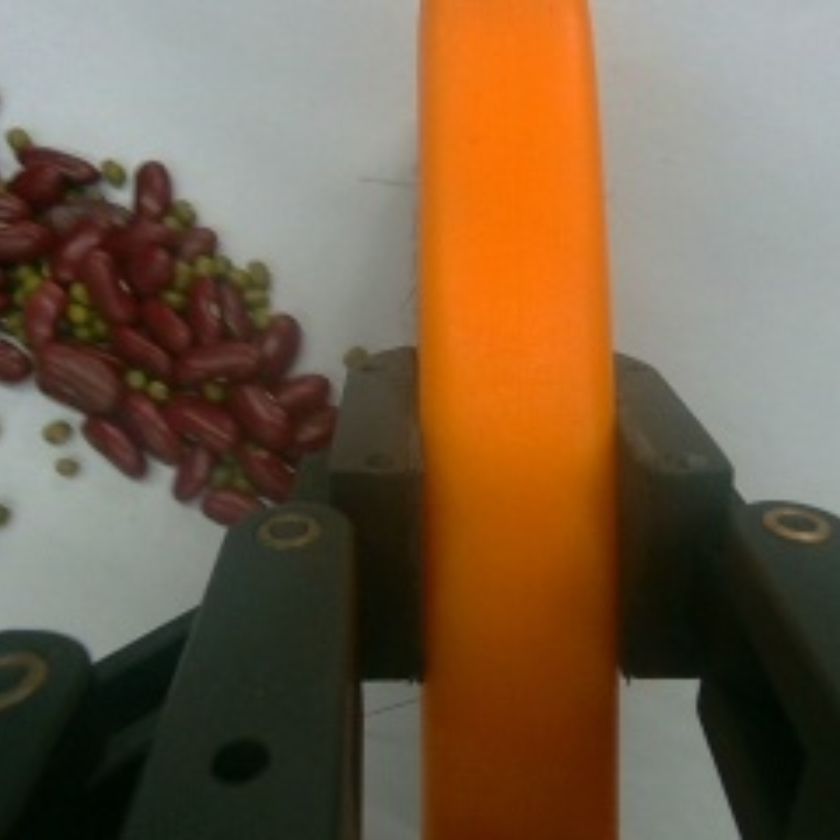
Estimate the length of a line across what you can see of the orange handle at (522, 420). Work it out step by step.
True span ≈ 1.9 cm
Edge pixels: (421, 420), (610, 420)
Span in pixels = 610 − 421 = 189 px
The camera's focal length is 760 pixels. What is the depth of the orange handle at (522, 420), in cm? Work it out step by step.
Depth = focal length × true span ÷ span in pixels = 760 × 1.9 ÷ 189 = 7.6 cm
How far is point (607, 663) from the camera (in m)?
0.078
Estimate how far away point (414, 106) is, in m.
0.164
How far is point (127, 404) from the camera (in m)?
0.145
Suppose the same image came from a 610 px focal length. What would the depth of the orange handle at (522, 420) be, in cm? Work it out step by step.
Depth = focal length × true span ÷ span in pixels = 610 × 1.9 ÷ 189 = 6.1 cm
